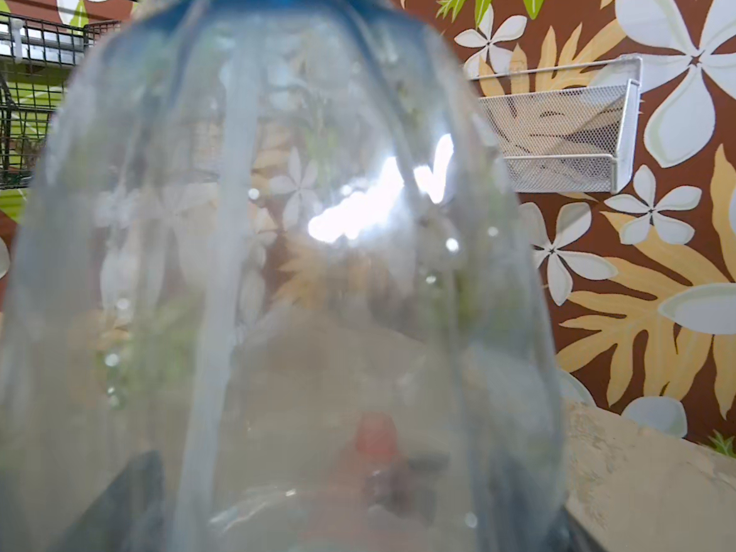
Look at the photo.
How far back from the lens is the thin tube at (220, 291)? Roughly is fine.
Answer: ~0.07 m
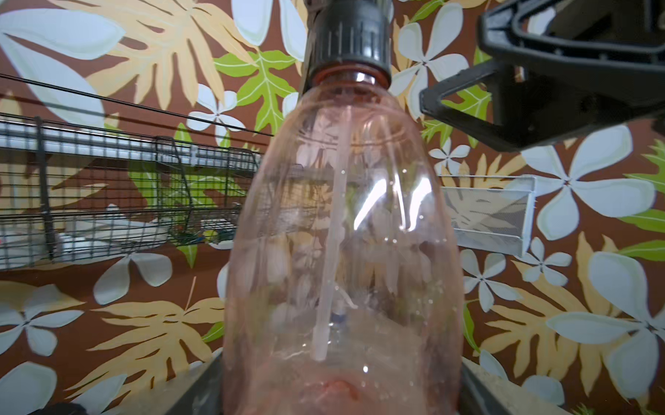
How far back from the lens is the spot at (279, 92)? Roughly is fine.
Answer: ~0.55 m
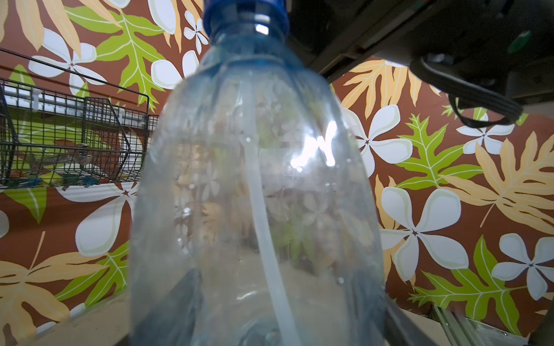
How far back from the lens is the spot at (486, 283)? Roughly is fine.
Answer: ~0.49 m
